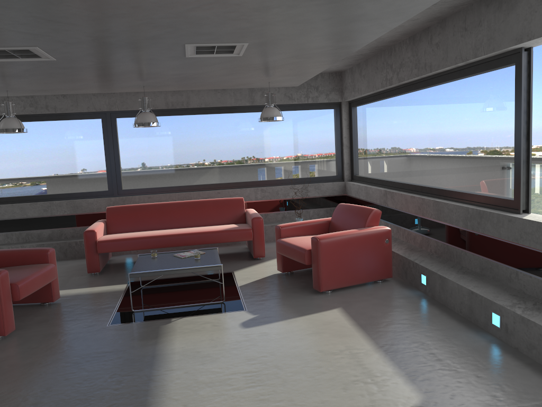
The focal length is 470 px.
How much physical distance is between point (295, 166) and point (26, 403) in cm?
633

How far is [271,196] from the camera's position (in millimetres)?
8710

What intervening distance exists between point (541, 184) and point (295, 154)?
4.09 metres

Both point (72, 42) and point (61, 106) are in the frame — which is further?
point (61, 106)

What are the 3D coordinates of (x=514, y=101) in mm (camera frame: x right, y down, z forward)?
(2284, -957, 4407)

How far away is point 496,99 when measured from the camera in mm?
4663

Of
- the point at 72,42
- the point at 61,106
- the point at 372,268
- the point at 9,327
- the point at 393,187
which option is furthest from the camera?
the point at 61,106

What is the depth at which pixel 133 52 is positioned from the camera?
4.35m

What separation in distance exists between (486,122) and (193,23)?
315 centimetres

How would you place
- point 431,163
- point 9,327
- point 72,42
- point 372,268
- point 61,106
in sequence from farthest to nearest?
point 61,106, point 431,163, point 372,268, point 9,327, point 72,42

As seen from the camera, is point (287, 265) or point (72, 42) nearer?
point (72, 42)

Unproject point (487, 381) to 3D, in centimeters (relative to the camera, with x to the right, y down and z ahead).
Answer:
(151, 124, 328)

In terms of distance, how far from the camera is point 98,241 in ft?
21.8

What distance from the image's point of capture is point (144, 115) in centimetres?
657

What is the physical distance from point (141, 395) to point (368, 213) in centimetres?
345

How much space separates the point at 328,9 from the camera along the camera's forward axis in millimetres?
3305

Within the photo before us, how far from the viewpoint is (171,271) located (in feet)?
16.8

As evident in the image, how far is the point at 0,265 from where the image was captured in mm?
5427

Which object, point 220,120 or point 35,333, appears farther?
point 220,120

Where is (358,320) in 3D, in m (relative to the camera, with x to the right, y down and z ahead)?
(0.84, 1.13, 4.52)

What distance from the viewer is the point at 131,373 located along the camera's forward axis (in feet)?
12.1

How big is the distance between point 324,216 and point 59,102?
5.08 metres

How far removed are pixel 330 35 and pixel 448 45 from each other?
174 cm
